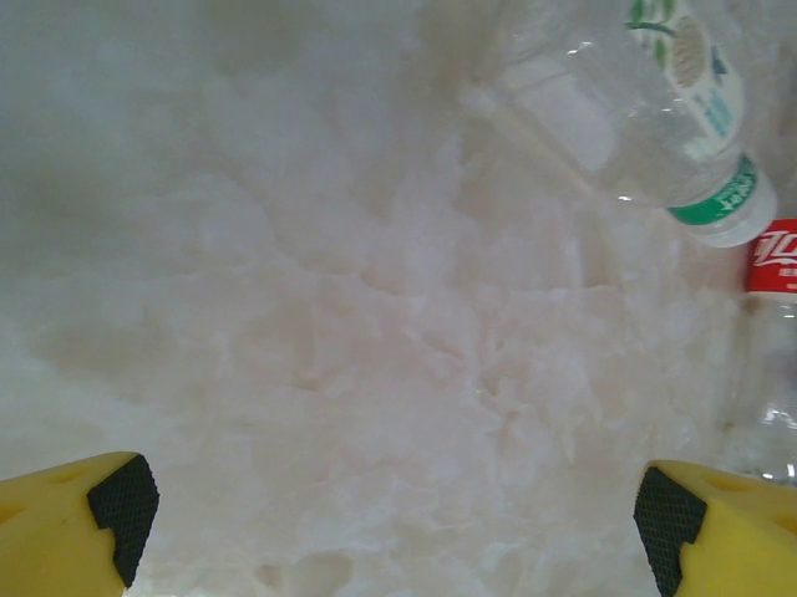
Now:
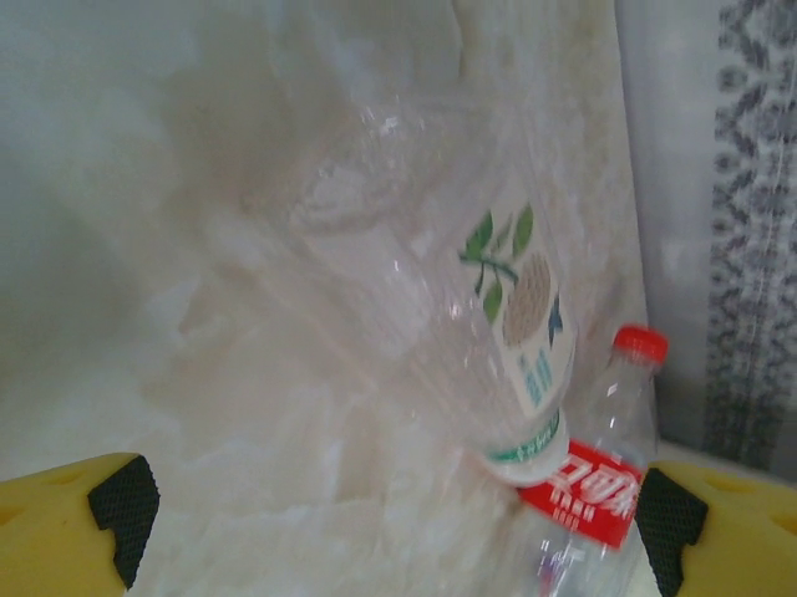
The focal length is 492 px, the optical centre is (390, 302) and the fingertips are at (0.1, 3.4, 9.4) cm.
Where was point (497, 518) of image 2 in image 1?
[732, 315]
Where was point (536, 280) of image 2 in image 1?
[690, 37]
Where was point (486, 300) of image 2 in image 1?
[653, 53]
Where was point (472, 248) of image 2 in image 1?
[633, 17]
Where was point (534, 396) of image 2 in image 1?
[718, 129]
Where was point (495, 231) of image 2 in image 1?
[646, 5]
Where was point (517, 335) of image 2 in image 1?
[687, 78]
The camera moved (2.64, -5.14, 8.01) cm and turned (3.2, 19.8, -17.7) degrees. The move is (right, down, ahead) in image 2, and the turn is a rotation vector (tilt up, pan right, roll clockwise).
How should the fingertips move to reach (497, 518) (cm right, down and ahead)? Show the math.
Match in image 1: (732, 315)
Lens distortion: small
Corrected for the turn = (732, 315) rotated by (-3.2, -19.8, 17.7) degrees = (505, 404)
Disparity in y = 404 - 518 = -114 px
Pixels from centre = 404 - 302 = 102 px
Depth = (focal length × move down - pixels from centre × move ahead) / disparity = (492 × (-5.14) - 102 × 8.01) / (-114) = (-2528.88 - 817.02) / (-114) = -3345.9 / (-114) = 29.4 cm
Right of the camera = (x - centre x) × depth / focal length = (497 - 390) × 29.4 / 492 = 6.4 cm
Down from the camera = (y - centre y) × depth / focal length = (518 - 302) × 29.4 / 492 = 12.9 cm
Offset = (right, down, depth) - fingertips = (6.4, 12.9, 29.4) - (0.1, 3.4, 9.4) = (6.3, 9.5, 20.0) cm
Between the fingers? no
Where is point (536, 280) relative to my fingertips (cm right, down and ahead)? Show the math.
Match in image 1: (690, 37)
Lens distortion: small
Corrected for the turn = (690, 37) rotated by (-3.2, -19.8, 17.7) degrees = (538, 169)
Disparity in y = 169 - 280 = -111 px
Pixels from centre = 169 - 302 = -133 px
Depth = (focal length × move down - pixels from centre × move ahead) / disparity = (492 × (-5.14) - (-133) × 8.01) / (-111) = (-2528.88 - (-1065.33)) / (-111) = -1463.55 / (-111) = 13.2 cm
Right of the camera = (x - centre x) × depth / focal length = (536 - 390) × 13.2 / 492 = 3.9 cm
Down from the camera = (y - centre y) × depth / focal length = (280 - 302) × 13.2 / 492 = -0.6 cm
Offset = (right, down, depth) - fingertips = (3.9, -0.6, 13.2) - (0.1, 3.4, 9.4) = (3.8, -4.0, 3.8) cm
Between the fingers? no
